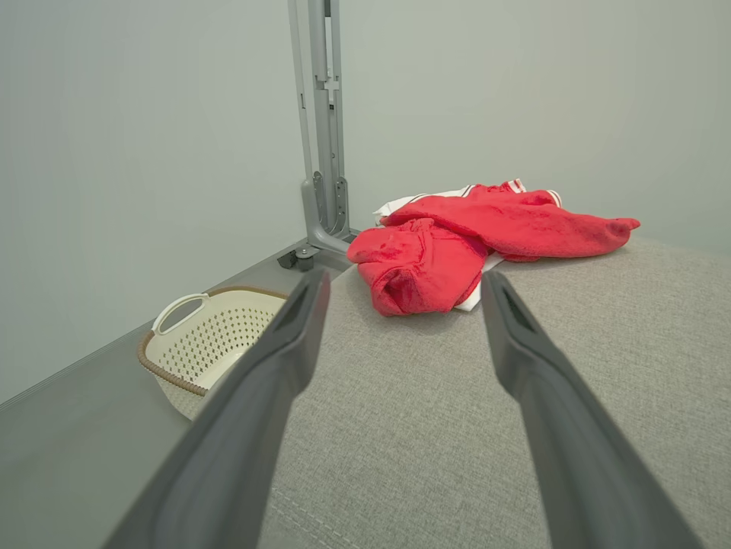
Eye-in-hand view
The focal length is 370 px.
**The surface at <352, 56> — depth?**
~90.2 cm

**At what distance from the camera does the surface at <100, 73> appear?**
~59.0 cm

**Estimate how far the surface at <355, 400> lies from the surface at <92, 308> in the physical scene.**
~63.6 cm

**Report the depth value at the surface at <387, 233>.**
~35.5 cm

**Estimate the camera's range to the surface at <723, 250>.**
~64.0 cm

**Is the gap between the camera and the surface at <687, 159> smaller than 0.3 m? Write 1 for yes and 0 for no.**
0

